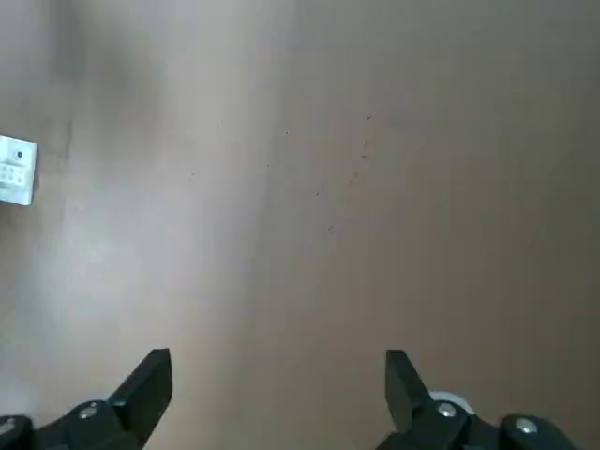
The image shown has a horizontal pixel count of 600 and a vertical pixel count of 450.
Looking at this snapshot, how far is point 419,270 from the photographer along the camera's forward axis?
0.555 metres

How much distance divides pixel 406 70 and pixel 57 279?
633 mm

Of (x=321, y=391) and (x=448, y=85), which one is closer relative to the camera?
(x=448, y=85)

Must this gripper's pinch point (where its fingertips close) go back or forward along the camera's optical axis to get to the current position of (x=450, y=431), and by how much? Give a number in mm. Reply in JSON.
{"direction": "back", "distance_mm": 68}

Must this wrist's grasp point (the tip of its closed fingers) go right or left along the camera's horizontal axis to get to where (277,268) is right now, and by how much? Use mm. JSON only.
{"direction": "left", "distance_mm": 29}

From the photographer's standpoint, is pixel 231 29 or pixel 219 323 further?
pixel 219 323

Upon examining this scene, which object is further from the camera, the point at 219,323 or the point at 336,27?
the point at 219,323

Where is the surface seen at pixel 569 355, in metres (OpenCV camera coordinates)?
(0.417, 0.201, 0.560)

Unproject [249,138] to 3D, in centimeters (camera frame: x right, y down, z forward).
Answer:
(-7.7, -13.2, 54.2)

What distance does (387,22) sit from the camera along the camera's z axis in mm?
512

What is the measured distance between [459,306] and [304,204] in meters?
0.287

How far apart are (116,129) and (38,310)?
328 millimetres

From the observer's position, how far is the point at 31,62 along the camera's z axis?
21.39 inches

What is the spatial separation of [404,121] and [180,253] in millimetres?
395

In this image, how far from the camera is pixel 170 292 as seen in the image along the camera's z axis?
58.0cm

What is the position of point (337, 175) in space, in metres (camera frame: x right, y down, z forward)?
(0.055, -0.076, 0.543)

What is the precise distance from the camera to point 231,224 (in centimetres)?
56.1

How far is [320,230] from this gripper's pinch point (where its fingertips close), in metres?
0.404

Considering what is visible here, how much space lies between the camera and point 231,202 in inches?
21.91

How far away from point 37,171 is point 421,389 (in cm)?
65.4

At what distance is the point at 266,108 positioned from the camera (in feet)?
1.756

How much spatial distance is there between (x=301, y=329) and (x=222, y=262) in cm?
16.3

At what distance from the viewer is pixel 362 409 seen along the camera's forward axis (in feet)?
1.935

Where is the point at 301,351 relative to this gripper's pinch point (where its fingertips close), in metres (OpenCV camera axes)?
(0.009, 0.145, 0.426)

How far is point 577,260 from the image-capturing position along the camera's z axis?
0.541 metres
